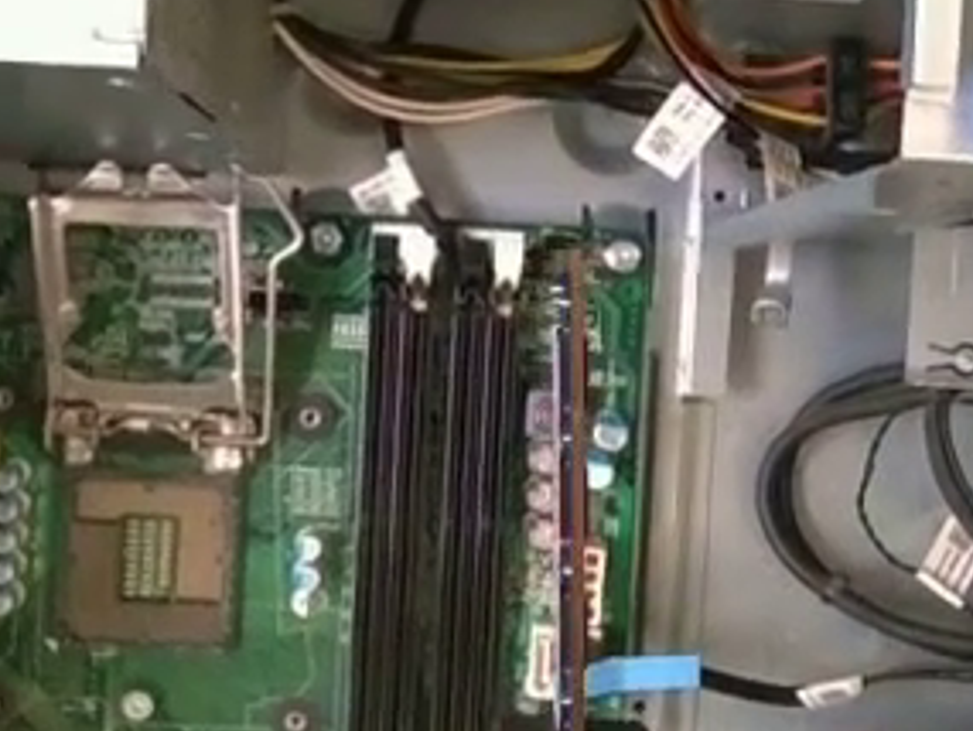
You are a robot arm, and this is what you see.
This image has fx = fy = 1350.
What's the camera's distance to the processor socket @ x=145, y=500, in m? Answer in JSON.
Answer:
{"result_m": 0.324}
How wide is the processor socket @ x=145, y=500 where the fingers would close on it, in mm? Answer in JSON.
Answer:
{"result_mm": 40}
